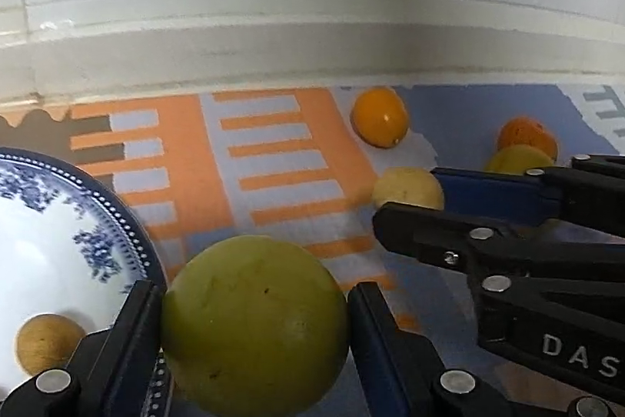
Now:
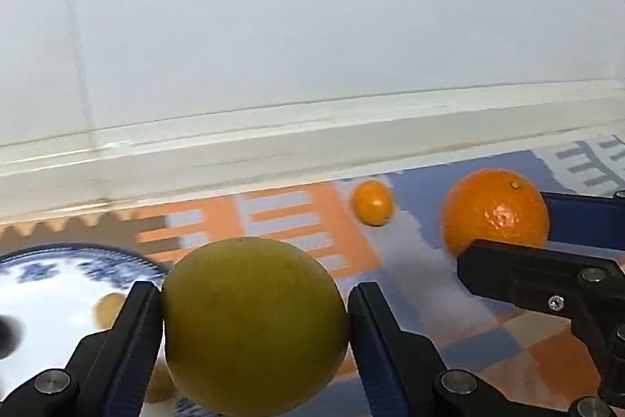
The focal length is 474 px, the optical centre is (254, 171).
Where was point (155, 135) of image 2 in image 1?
[105, 15]
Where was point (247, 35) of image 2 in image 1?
out of view
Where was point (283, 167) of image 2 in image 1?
[265, 66]
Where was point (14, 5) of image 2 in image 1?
out of view
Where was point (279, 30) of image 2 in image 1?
out of view
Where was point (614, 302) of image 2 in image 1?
on the gripper
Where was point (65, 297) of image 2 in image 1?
out of view
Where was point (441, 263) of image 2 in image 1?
hidden
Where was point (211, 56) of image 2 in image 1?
out of view
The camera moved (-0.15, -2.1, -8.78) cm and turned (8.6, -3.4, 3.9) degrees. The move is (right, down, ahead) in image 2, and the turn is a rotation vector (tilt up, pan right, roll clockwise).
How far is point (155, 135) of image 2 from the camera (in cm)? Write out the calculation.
Same point in image 1: (105, 15)
Lens distortion: too large to triangulate
Depth by eye ≈ 38.7 cm
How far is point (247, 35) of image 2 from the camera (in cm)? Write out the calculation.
Same point in image 1: out of view, so can't triangulate
Depth by eye ≈ 36.4 cm
